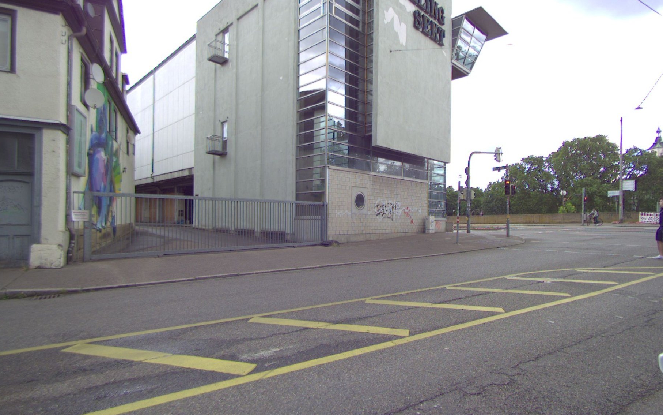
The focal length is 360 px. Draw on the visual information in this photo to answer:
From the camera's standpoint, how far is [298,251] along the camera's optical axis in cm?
1340

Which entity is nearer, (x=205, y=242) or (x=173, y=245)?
(x=173, y=245)

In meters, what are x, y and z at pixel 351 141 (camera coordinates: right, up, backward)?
(1.14, 3.58, -20.36)

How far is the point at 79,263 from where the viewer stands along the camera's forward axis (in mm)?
9725

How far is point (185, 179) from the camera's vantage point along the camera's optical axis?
123 feet

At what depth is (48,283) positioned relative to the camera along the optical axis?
744cm

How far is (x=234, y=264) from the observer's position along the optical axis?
33.7 feet

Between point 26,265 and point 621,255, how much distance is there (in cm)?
1681

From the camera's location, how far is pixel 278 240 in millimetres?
17810

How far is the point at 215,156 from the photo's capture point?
82.8ft

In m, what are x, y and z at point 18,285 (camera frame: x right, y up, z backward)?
(-6.20, -1.48, -7.06)

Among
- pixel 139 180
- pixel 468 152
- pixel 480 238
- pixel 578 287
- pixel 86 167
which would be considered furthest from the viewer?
pixel 139 180

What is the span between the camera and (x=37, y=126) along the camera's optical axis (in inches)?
364

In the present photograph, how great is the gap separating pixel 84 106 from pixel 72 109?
2.01 meters

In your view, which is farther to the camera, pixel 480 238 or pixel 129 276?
pixel 480 238

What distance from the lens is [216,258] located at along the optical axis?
35.9ft

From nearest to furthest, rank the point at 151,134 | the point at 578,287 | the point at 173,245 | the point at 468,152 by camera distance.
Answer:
the point at 578,287 → the point at 173,245 → the point at 468,152 → the point at 151,134

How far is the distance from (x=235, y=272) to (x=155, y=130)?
33878 mm

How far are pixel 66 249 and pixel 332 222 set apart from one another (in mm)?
10963

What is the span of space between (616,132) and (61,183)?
4967 centimetres

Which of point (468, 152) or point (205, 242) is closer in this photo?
point (205, 242)

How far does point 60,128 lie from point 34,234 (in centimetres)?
276

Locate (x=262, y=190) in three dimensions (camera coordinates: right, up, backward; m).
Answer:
(-3.99, 0.94, -20.98)
